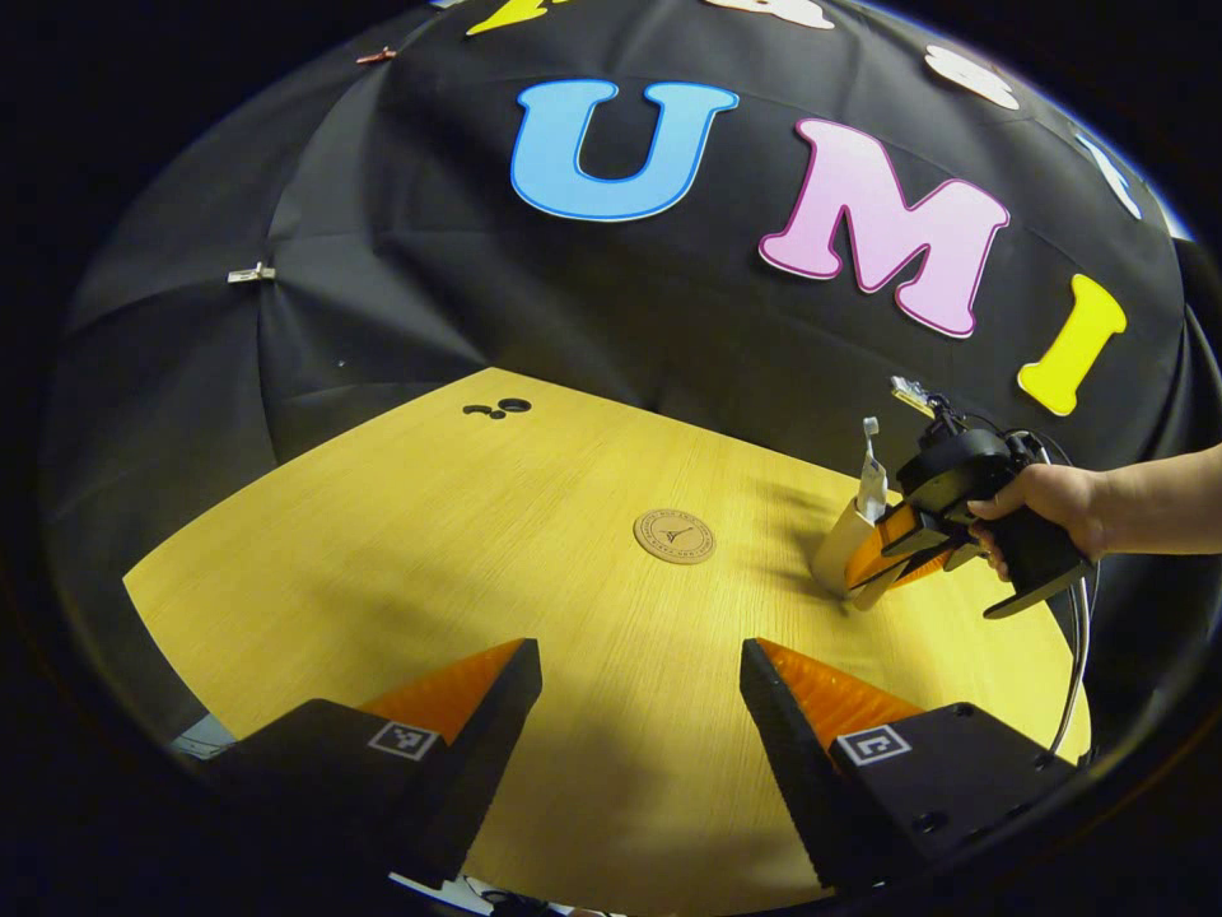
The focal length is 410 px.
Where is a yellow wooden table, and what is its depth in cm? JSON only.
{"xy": [406, 535], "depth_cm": 32.8}
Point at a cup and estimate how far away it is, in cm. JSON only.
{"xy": [839, 550], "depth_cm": 39.2}
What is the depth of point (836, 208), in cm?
40.3
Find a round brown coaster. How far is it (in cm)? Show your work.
Position in the image: (674, 535)
Opposite edges: (633, 526), (714, 546)
Size in the image = sqrt((714 - 633)**2 + (546 - 526)**2) = 83 px
True size ~ 9.1 cm
Depth = focal length * true size / size in the image = 410 * 9.1 / 83 = 45.0 cm
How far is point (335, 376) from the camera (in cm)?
54.4
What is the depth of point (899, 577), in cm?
33.8
